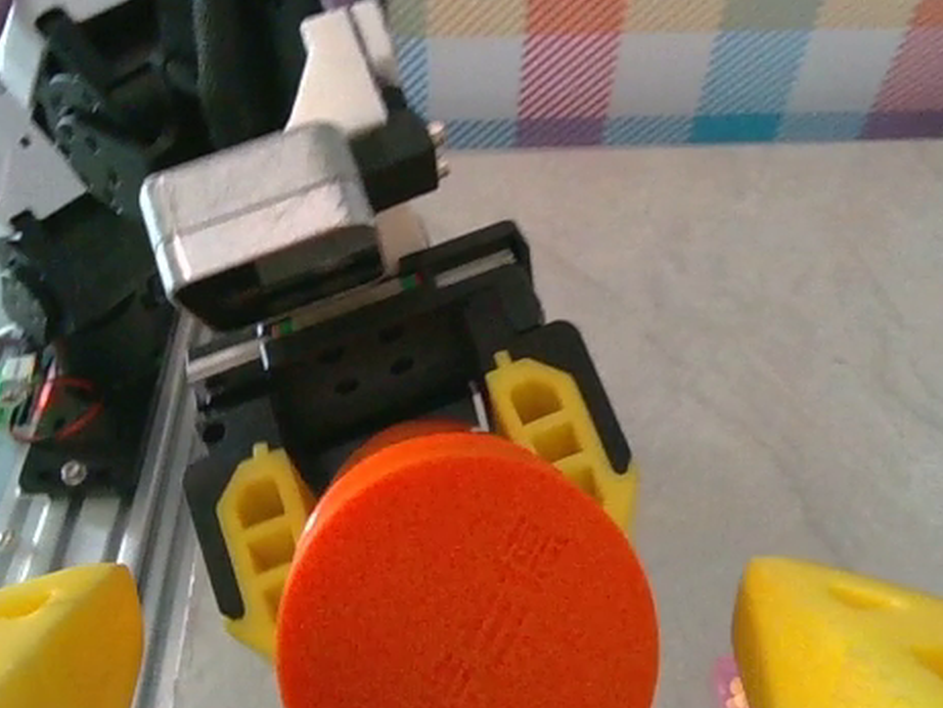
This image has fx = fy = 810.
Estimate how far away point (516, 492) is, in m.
0.097
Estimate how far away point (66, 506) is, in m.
0.472
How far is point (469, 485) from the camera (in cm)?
9.6
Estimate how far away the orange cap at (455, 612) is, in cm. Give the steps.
Actual size ≈ 4.6 cm
Endpoints: (281, 612), (653, 612)
Size in the image = 653 − 281 = 372 px
Depth = focal length × actual size ÷ size in the image = 810 × 4.6 ÷ 372 = 10.0 cm
